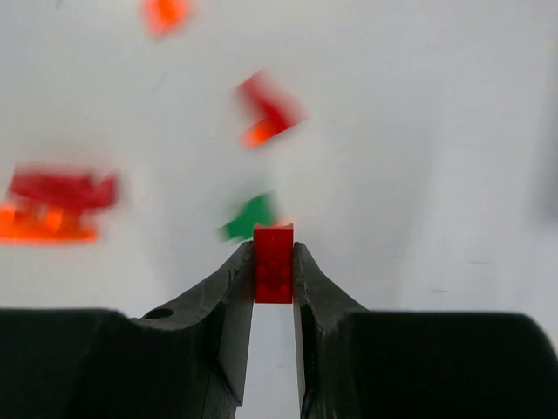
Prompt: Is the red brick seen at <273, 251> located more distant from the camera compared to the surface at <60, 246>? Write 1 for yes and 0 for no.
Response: 0

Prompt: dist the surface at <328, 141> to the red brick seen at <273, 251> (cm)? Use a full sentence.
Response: The Euclidean distance from the surface at <328, 141> to the red brick seen at <273, 251> measures 12.2 cm.

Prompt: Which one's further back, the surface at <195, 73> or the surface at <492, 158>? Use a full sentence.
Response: Seen from the camera, of the surface at <195, 73> and the surface at <492, 158> the further one is the surface at <492, 158>.

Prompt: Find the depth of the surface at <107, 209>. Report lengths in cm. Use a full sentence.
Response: The picture puts the surface at <107, 209> at a depth of 23.0 cm.

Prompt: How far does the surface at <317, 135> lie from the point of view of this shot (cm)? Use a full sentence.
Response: Seen from the camera, the surface at <317, 135> lies at a depth of 23.1 cm.

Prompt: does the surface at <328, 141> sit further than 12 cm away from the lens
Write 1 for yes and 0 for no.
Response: 1

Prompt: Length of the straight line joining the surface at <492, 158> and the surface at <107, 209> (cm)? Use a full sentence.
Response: The actual distance between the surface at <492, 158> and the surface at <107, 209> is close to 27.7 cm.

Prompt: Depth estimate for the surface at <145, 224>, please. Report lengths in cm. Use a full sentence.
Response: Along the camera's viewing axis, the surface at <145, 224> is 23.7 cm out.

